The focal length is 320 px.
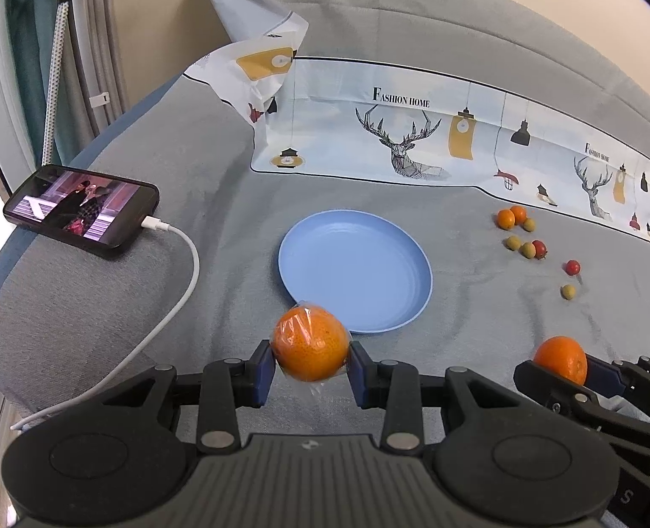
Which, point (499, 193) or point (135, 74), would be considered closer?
point (499, 193)

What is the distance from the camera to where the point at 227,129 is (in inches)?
16.14

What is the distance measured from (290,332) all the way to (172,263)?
0.177 meters

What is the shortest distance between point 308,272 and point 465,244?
0.273 m

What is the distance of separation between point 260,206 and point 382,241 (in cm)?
19.3

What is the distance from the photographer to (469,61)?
0.533m

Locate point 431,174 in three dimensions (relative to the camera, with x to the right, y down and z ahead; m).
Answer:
(0.218, -0.183, 0.601)

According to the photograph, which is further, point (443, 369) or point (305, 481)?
point (443, 369)

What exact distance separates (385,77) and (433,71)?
10.8 centimetres

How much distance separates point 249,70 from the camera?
19.51 inches

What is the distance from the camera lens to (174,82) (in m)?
0.414

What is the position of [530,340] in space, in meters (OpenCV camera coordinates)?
(0.292, 0.106, 0.368)

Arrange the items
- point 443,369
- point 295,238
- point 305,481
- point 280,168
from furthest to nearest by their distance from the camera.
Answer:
point 280,168 > point 295,238 > point 443,369 > point 305,481

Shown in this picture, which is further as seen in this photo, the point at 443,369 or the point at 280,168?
the point at 280,168

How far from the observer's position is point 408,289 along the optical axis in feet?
1.310

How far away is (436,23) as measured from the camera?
1.600 ft

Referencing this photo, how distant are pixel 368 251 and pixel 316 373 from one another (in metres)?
0.317

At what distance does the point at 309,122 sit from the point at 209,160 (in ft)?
1.143

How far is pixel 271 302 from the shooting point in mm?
365

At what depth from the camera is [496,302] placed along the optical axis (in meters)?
0.411

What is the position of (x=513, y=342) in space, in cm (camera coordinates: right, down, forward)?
(25.9, 10.4, 36.7)

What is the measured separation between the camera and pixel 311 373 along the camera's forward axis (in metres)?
0.132

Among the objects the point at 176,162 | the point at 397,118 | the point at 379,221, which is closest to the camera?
the point at 176,162
